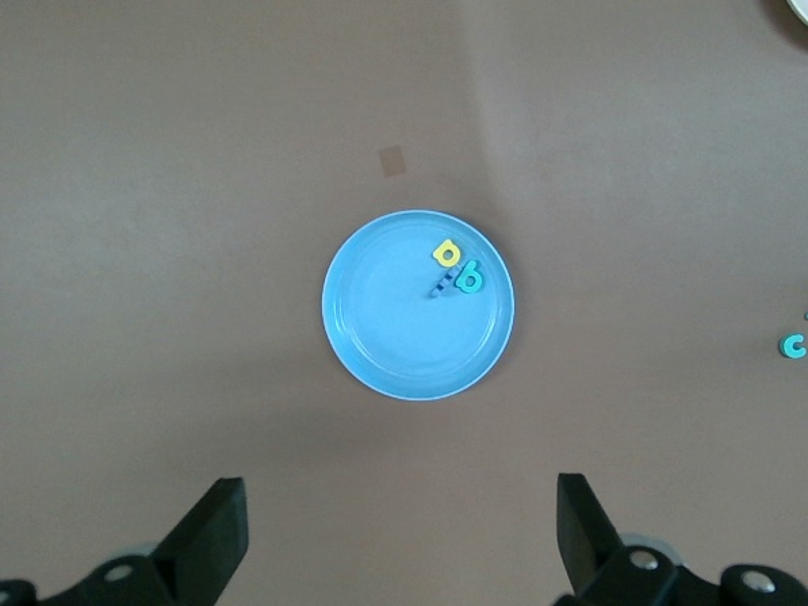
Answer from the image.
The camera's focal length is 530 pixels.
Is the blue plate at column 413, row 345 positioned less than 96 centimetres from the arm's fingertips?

yes

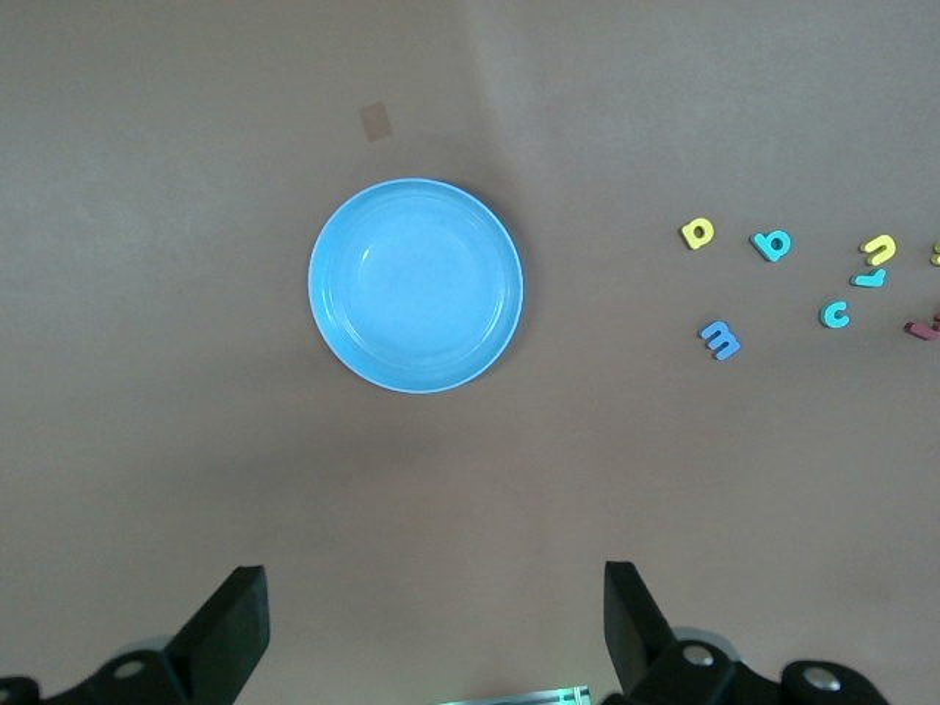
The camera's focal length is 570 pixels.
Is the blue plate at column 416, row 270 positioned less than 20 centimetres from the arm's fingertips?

no

